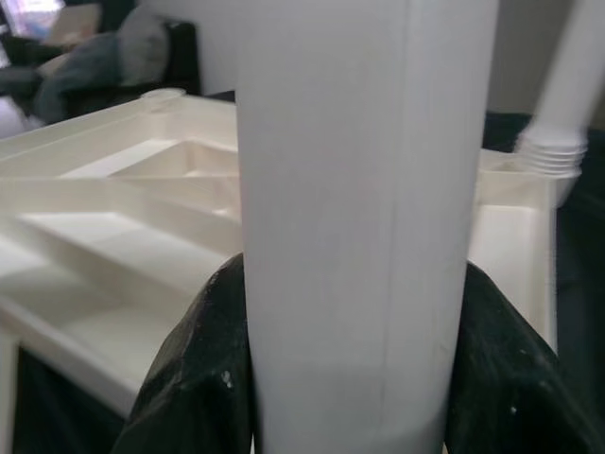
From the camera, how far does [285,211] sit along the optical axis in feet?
0.19

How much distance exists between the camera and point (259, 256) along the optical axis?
0.199ft

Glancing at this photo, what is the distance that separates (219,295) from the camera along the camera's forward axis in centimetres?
6.9

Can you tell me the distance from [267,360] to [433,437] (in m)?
0.03

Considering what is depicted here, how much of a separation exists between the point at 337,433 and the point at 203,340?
0.03 metres

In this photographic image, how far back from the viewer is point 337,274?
0.06 m

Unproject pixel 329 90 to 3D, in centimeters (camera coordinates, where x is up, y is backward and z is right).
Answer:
(1.8, -5.3, 0.4)

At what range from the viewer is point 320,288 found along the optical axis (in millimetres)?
56

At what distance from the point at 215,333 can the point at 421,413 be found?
3.5cm

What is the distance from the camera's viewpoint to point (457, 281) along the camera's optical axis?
0.06 m

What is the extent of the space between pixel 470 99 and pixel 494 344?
0.04m

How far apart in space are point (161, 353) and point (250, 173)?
34mm

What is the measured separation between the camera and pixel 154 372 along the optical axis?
62 millimetres

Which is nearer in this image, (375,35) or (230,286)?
(375,35)

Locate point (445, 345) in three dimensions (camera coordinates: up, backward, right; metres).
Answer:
(-0.020, -0.061, 0.023)

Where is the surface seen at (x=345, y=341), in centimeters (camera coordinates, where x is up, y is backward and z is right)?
(-1.8, -5.6, 0.6)

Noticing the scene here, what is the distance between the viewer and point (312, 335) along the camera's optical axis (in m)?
0.06

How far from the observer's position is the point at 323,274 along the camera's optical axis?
0.182 feet
